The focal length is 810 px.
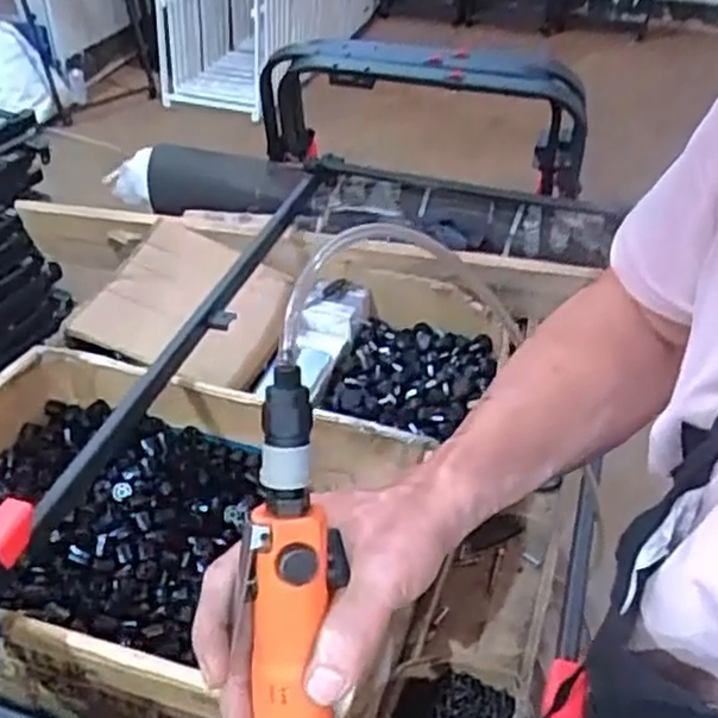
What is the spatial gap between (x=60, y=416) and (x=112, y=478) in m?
0.132

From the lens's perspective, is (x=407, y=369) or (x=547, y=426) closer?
(x=547, y=426)

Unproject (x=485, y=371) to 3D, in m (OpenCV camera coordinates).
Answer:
(0.173, 0.017, 1.104)

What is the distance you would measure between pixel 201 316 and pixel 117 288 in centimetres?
25.7

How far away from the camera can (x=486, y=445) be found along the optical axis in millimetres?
477

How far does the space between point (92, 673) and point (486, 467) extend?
1.420ft

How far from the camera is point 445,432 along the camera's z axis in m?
1.049

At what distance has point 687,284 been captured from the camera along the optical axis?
0.430 meters

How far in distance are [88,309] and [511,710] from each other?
739mm

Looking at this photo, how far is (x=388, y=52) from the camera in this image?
1211 mm

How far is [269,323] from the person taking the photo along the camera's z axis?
1164 mm

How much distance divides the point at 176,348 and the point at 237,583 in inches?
22.50

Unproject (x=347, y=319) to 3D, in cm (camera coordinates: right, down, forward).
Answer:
(-1.6, -5.8, 118.4)

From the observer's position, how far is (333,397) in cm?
110.3

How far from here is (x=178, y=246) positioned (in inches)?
49.24

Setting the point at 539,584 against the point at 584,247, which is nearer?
the point at 539,584

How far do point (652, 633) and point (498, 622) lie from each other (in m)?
0.608

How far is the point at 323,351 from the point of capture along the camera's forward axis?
3.739ft

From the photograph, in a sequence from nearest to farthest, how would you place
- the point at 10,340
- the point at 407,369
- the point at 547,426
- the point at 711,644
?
the point at 711,644 → the point at 547,426 → the point at 407,369 → the point at 10,340

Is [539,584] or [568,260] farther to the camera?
[568,260]

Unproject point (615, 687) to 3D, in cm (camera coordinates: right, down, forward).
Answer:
(14.0, 18.0, 44.1)

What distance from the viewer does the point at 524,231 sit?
1.193 m

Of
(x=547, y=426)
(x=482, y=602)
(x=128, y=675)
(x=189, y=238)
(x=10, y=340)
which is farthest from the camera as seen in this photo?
(x=10, y=340)
